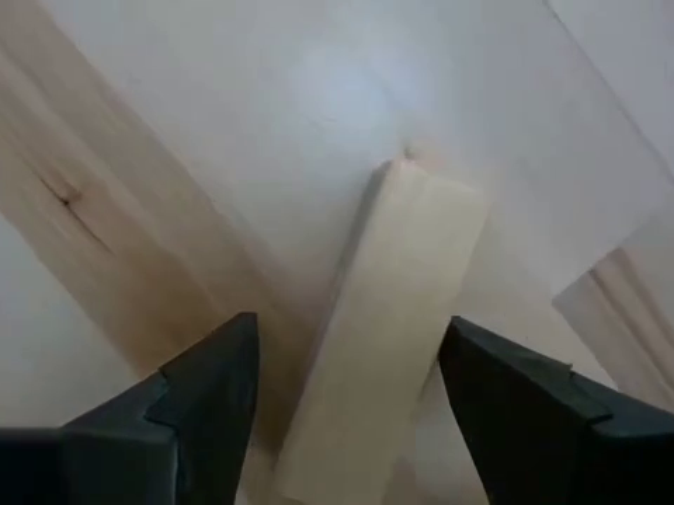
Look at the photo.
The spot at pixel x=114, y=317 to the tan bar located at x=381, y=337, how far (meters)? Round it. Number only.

0.06

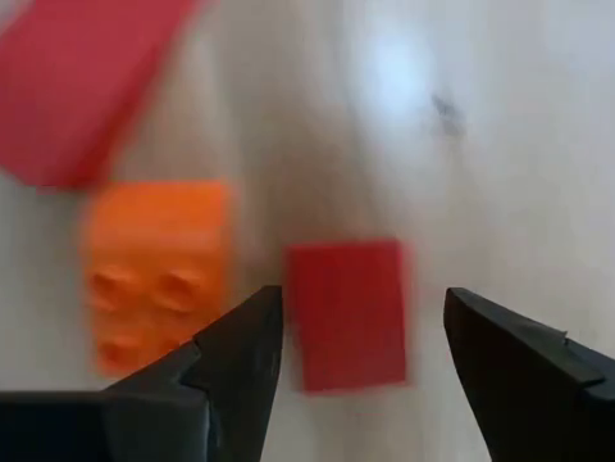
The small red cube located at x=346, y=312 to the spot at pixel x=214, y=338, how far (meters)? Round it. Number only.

0.04

